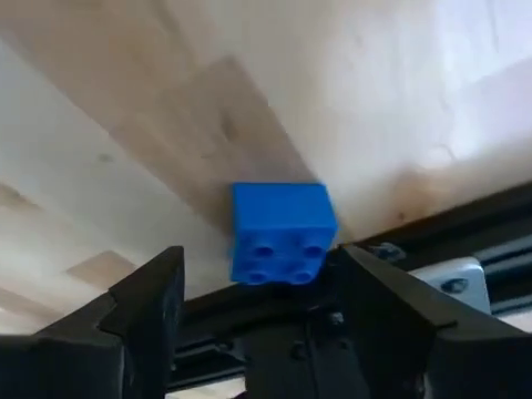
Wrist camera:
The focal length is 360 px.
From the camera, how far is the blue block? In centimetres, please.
11.6

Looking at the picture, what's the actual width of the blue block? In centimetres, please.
3.4

